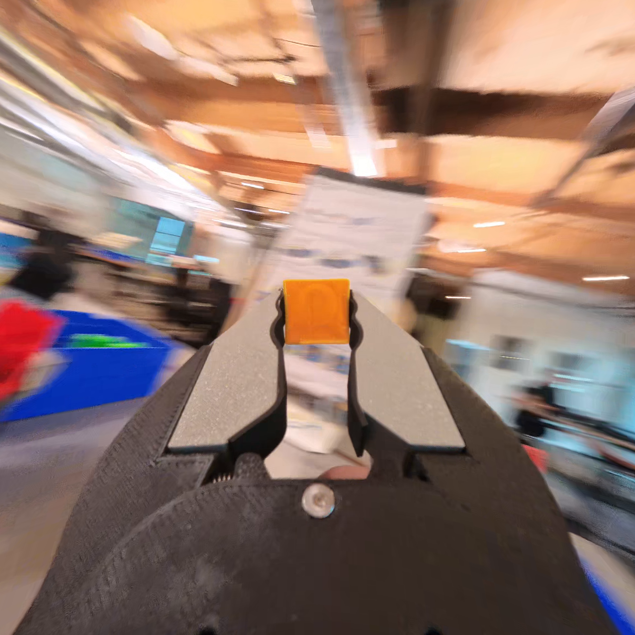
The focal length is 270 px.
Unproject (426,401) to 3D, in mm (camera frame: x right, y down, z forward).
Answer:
(30, 23, 74)

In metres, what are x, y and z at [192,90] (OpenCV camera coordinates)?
(-1.693, -3.084, 3.613)

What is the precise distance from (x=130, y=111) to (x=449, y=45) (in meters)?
4.69

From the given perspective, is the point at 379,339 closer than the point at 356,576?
No

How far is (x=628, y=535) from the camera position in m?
2.46

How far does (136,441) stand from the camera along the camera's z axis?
0.06 metres

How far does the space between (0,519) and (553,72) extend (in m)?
3.56

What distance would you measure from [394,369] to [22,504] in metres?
0.37

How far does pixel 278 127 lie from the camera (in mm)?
3546

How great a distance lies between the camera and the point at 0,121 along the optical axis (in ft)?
15.22

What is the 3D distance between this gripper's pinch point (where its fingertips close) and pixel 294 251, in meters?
0.45

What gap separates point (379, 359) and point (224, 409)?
49 millimetres

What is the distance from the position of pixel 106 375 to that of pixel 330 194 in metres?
0.55

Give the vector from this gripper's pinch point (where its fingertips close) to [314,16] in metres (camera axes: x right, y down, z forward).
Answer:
(-0.022, -1.893, 1.533)

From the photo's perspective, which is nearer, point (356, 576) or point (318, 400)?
point (356, 576)

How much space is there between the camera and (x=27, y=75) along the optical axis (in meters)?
3.23

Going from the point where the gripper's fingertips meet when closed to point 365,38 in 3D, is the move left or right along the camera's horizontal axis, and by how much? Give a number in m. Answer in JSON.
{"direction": "right", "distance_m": 0.379}

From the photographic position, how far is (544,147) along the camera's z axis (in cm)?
279.9

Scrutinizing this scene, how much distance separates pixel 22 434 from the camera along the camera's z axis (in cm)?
32.6

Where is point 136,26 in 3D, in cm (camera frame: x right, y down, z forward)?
(-197.7, -316.6, 290.3)

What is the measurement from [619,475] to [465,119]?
13.481 feet

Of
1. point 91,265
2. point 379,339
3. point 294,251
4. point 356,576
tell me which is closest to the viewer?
point 356,576

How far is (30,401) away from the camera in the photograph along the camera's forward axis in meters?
0.35

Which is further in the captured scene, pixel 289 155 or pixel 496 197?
pixel 289 155

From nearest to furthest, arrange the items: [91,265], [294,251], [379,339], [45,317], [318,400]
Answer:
[379,339]
[45,317]
[318,400]
[294,251]
[91,265]

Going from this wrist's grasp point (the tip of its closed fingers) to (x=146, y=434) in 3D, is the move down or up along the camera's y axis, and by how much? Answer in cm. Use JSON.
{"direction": "down", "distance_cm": 4.3}

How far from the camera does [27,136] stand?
4.90 metres
